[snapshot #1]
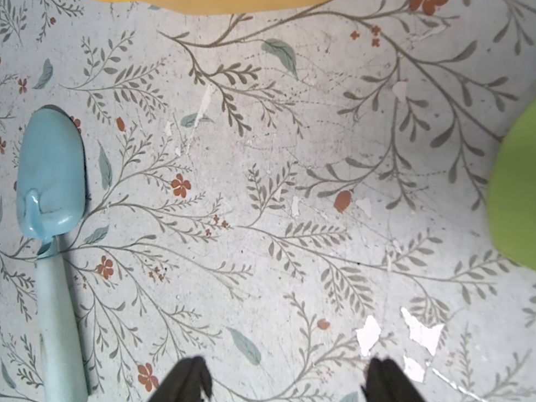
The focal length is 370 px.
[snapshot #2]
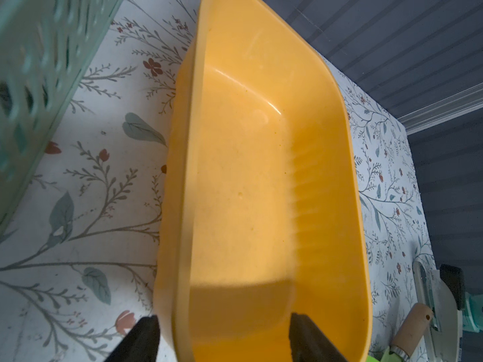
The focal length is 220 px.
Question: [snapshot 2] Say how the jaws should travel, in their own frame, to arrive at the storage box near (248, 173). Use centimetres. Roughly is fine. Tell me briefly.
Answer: It's 3 cm right, 1 cm up and 14 cm forward.

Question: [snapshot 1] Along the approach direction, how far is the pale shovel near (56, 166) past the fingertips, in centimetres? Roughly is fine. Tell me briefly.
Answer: Estimated 17 cm.

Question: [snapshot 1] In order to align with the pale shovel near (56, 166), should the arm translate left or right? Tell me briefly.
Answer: That's left.

